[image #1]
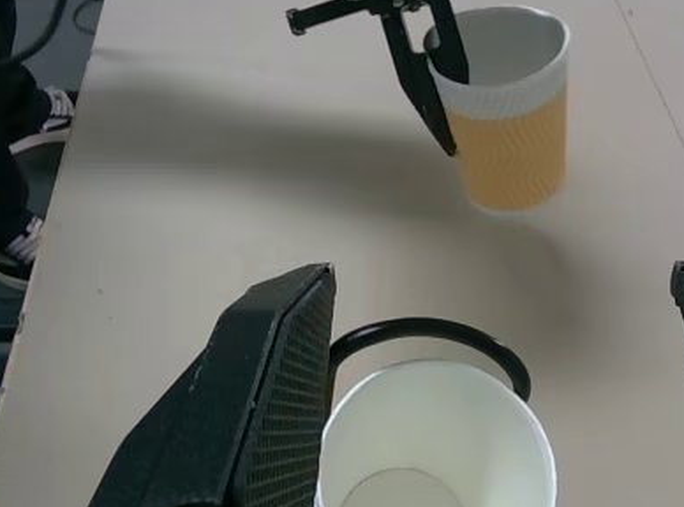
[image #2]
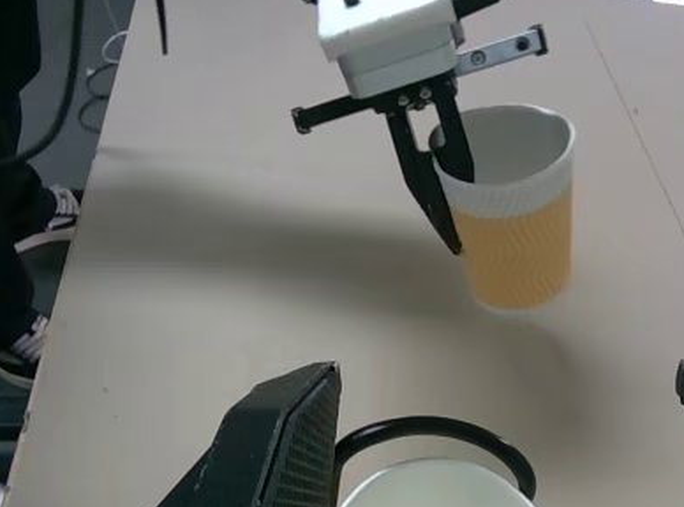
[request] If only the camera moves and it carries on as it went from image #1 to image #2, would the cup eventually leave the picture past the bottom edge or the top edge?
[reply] the bottom edge
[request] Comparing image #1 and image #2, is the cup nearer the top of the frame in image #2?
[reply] no
